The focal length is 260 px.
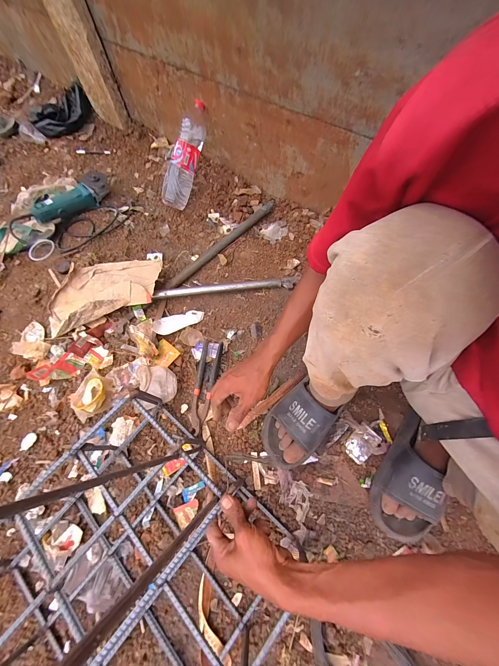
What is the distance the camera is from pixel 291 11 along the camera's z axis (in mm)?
514

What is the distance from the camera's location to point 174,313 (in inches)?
28.29

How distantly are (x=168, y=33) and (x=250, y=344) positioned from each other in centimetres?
90.5

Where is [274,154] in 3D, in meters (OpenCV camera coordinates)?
(0.074, -0.531, 0.774)

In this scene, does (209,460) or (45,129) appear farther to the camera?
(45,129)

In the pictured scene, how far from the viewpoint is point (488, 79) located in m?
0.113

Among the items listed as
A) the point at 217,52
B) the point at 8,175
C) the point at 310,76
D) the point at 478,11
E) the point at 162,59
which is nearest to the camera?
the point at 478,11

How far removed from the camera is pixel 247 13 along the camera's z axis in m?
0.559

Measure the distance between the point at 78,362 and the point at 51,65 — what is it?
1.504 meters

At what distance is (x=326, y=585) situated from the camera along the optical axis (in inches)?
11.25

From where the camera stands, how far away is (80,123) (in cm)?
111.6

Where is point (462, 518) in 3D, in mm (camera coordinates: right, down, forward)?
(407, 353, 495)

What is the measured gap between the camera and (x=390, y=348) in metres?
0.174

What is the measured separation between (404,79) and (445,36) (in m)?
0.069

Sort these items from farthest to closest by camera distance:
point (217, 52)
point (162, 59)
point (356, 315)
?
1. point (162, 59)
2. point (217, 52)
3. point (356, 315)

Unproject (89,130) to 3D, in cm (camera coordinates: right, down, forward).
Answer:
(-68.1, -86.4, 110.7)

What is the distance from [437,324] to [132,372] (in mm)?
637

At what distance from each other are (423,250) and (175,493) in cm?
58.3

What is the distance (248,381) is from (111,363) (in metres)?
0.425

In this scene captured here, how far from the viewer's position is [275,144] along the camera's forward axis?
0.748 meters

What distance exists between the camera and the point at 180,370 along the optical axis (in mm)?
648

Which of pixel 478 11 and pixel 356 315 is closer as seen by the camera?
pixel 356 315

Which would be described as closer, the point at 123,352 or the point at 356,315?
the point at 356,315
